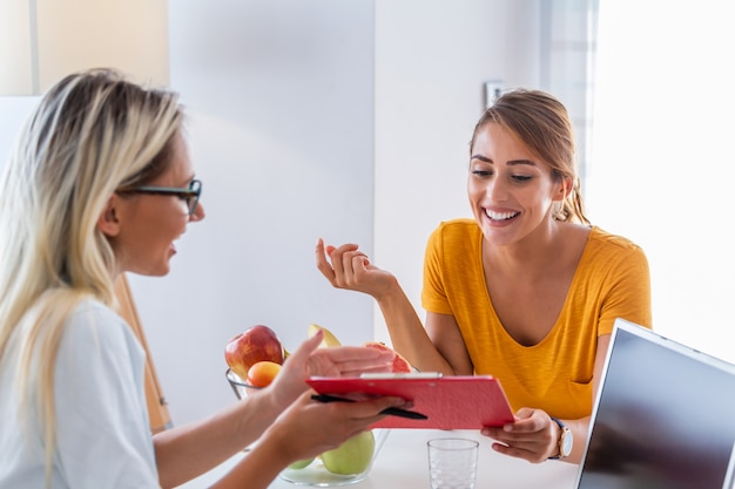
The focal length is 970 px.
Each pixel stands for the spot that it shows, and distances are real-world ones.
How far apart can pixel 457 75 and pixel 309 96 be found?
26.4 inches

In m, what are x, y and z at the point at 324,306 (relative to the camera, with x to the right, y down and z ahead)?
(-0.12, 0.17, 2.68)

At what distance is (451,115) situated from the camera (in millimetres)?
3070

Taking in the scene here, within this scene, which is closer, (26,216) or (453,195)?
(26,216)

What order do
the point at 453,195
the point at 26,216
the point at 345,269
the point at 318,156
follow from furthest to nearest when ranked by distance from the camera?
the point at 453,195 > the point at 318,156 > the point at 345,269 > the point at 26,216

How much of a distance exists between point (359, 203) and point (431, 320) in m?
0.58

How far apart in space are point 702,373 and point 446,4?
2.09 metres

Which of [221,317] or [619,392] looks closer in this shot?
[619,392]

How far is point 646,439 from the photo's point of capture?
123cm

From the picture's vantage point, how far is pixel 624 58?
3359 millimetres

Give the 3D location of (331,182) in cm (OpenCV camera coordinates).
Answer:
(-10, -17, 263)

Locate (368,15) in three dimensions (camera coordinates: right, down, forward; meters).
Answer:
(0.00, -0.60, 2.55)

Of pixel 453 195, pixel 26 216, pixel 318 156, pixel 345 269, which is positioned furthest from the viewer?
pixel 453 195

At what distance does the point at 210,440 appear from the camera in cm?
134

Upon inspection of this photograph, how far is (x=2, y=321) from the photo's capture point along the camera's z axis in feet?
3.71

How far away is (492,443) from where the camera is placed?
1582mm

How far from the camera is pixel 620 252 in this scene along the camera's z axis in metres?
1.95

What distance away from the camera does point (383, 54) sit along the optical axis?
261 cm

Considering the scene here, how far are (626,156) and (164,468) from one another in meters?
2.46

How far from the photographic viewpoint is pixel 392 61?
2.66 metres

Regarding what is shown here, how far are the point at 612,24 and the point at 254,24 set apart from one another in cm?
138

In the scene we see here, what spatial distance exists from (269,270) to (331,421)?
1.54 meters

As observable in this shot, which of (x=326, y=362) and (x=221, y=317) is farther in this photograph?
(x=221, y=317)
